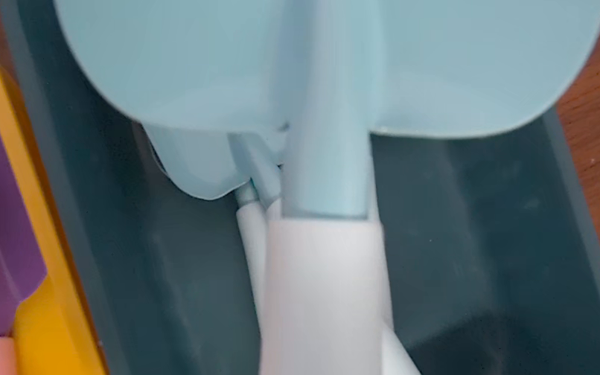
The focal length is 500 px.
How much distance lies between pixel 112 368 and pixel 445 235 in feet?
0.487

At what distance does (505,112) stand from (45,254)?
0.137m

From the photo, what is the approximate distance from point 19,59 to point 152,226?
8.2 cm

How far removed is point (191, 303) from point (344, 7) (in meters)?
0.163

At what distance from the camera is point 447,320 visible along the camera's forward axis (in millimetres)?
222

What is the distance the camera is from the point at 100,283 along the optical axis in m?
0.154

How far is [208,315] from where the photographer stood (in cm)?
21.2

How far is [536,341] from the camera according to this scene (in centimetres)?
20.8

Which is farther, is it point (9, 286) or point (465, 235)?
point (465, 235)

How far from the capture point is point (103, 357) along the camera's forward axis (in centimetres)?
15.7

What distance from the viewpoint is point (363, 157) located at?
0.077 m

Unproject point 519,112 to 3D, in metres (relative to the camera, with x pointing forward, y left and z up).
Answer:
(0.085, -0.037, 0.011)

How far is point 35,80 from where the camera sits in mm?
156

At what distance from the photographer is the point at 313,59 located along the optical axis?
76 millimetres

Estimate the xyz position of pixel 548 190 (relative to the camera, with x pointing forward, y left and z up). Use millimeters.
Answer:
(195, -97, -2)

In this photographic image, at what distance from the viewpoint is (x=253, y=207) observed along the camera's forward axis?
8.02 inches

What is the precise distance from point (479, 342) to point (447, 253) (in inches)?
1.58

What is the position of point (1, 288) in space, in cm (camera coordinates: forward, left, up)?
(19.7, 11.8, -3.8)
